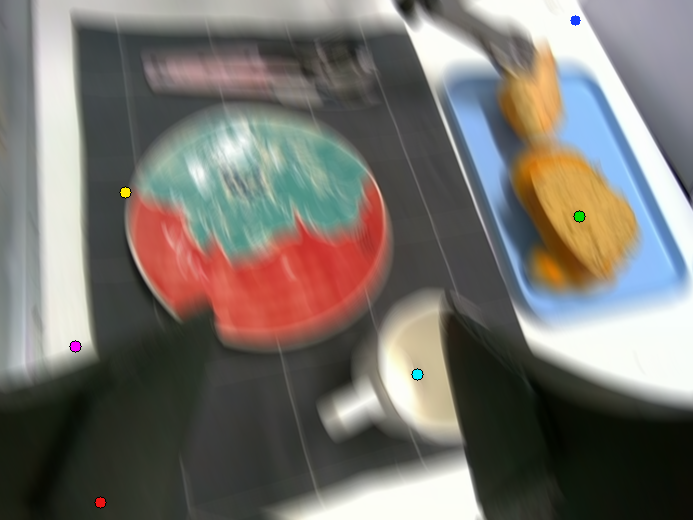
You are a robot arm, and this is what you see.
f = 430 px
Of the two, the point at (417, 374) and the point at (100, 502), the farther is the point at (417, 374).
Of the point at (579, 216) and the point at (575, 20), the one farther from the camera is the point at (575, 20).
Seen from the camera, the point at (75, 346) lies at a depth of 32 cm.
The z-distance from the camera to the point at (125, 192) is 37 cm.
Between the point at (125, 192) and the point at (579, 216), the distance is 41 cm.
